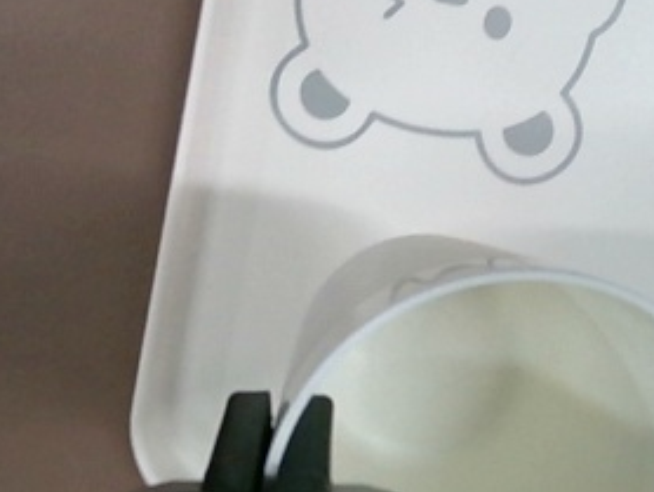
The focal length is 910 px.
The distance between the camera and point (x=41, y=147) comes out to 10.7 inches.
The additional distance from the camera to point (x=90, y=213), beyond point (x=626, y=349), is 3.5 inches.
The estimated depth of point (x=450, y=135) from the camera is 10.6 inches.
